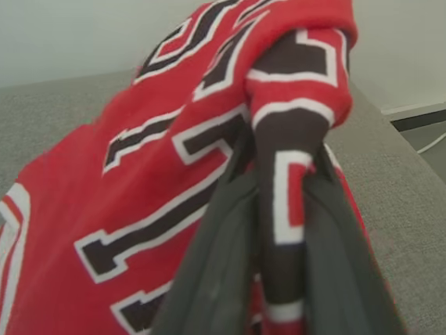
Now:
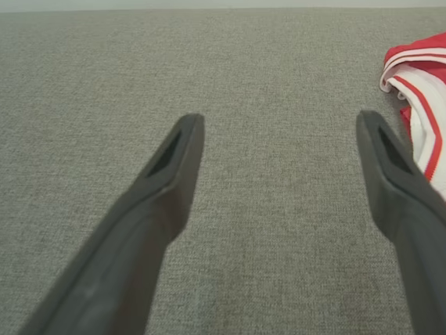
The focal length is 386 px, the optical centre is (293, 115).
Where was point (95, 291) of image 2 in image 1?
on the gripper
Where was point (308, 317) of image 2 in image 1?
out of view
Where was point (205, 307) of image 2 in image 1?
out of view
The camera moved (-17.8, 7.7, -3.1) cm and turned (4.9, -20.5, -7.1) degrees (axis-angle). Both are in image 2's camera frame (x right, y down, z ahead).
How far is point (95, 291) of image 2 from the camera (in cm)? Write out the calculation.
In image 1: it moves with the camera, so can't triangulate
Depth by eye ≈ 6.7 cm
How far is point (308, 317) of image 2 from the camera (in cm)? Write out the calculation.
In image 1: out of view, so can't triangulate
Depth by eye ≈ 15.4 cm
